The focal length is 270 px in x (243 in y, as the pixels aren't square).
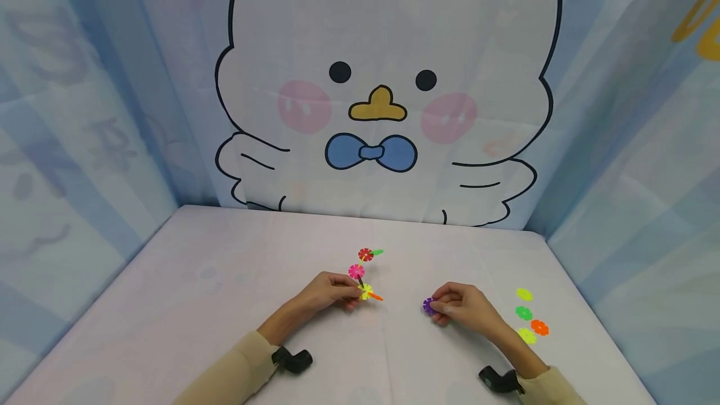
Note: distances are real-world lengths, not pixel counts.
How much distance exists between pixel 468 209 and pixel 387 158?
0.275 meters

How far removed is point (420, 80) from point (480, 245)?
467 millimetres

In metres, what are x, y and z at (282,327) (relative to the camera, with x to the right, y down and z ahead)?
(-0.124, 0.224, 0.450)

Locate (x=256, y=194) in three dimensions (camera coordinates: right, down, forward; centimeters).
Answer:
(-27.4, -3.0, 73.9)

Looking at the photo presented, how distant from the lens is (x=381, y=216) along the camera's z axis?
76.6cm

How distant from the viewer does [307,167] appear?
664 mm

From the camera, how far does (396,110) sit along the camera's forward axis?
58.5 centimetres

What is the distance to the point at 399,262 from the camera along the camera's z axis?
25.24 inches

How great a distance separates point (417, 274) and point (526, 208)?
36.0cm

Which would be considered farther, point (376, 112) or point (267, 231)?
point (267, 231)

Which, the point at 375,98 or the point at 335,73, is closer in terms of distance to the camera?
the point at 335,73

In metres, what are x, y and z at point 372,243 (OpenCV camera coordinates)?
(0.037, 0.107, 0.688)

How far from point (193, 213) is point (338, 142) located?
0.424 metres

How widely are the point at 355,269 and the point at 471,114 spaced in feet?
1.396

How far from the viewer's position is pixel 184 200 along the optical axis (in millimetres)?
779

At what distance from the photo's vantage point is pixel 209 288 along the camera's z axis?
0.541m

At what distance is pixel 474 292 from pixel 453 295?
0.057 m

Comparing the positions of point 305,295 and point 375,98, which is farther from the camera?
point 375,98

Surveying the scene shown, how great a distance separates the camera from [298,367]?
1.394 ft

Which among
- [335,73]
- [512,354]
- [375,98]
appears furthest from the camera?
[375,98]

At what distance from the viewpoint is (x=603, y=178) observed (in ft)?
1.819

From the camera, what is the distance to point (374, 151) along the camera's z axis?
0.648 m

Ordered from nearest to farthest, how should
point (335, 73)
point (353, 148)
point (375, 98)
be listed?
point (335, 73)
point (375, 98)
point (353, 148)
